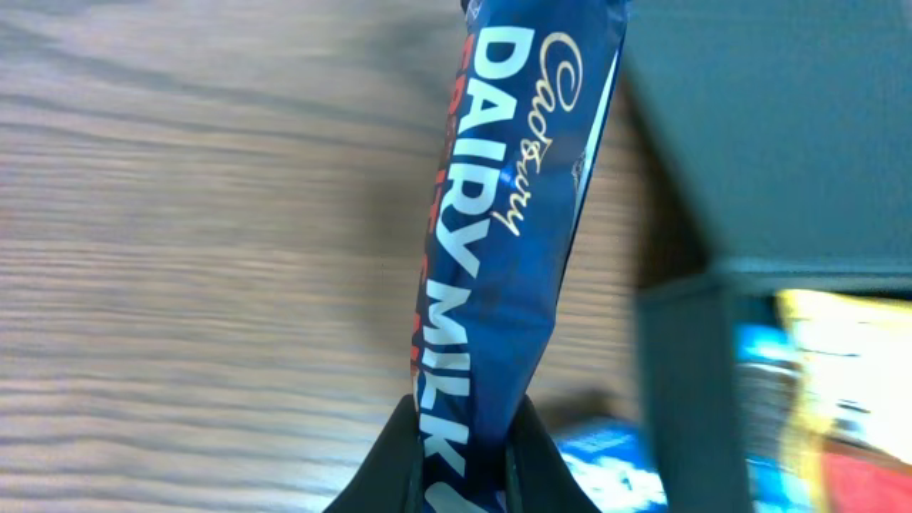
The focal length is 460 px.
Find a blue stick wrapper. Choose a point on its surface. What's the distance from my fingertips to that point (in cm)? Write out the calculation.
Where the fingertips would meet: at (455, 421), depth ≈ 9.5 cm
Blue stick wrapper: at (536, 76), depth ≈ 7.2 cm
Ahead = object depth − fingertip depth = 7.2 − 9.5 = -2.3 cm
Right of the fingertips ≈ 1.3 cm
Down from the fingertips ≈ -6.2 cm
Distance = √(ahead² + right² + down²) = √((-2.3)² + 1.3² + (-6.2)²) = 6.7 cm
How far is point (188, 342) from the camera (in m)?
0.209
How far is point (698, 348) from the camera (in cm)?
17.5
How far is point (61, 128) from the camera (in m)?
0.224
